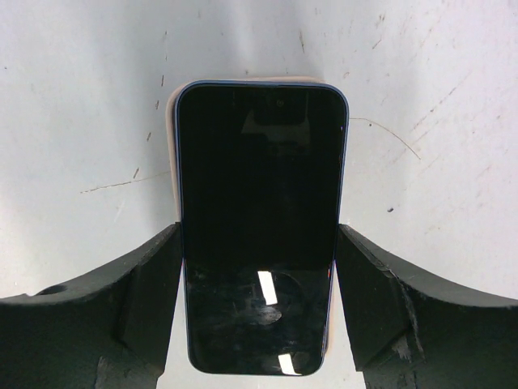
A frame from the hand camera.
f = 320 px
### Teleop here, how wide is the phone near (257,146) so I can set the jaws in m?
around 0.071 meters

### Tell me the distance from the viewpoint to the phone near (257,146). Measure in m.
around 0.136 meters

